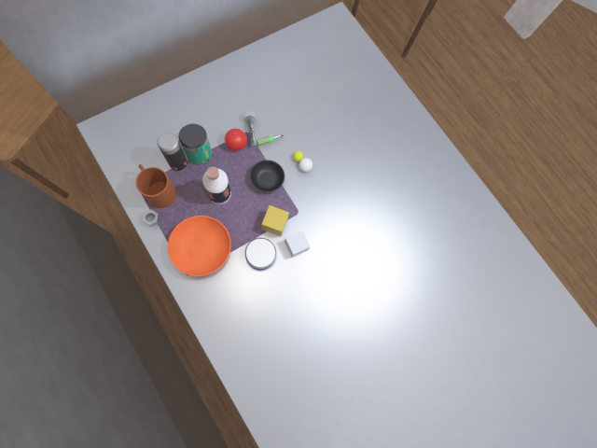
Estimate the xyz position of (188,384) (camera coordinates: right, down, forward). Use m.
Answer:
(-0.478, 0.698, 1.638)

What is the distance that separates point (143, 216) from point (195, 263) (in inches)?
7.58

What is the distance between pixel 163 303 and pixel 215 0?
1312mm

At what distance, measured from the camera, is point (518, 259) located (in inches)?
43.65

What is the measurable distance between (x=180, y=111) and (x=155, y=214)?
33.5 centimetres

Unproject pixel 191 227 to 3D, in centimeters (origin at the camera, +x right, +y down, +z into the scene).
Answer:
(-29.3, 0.9, 102.9)

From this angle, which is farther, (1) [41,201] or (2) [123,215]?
(2) [123,215]

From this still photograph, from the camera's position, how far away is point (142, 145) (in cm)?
109.6

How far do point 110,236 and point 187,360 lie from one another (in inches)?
27.50

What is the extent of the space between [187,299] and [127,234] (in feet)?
3.43

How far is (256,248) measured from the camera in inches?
39.79

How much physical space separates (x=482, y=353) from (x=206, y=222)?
32.94 inches

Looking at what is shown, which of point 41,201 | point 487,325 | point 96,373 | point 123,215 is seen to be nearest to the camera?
point 96,373

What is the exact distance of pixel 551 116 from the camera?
228.7 cm

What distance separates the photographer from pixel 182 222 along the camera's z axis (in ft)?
3.31

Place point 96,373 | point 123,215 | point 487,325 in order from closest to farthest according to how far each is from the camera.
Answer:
point 96,373 < point 487,325 < point 123,215

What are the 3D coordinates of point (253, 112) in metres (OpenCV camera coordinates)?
(-0.135, -0.332, 1.117)

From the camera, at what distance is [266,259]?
100.5cm

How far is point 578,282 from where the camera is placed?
2.02 metres

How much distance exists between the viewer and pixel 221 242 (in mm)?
1030

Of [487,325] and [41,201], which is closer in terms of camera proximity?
[487,325]

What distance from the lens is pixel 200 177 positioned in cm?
108.3

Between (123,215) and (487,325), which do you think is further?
(123,215)
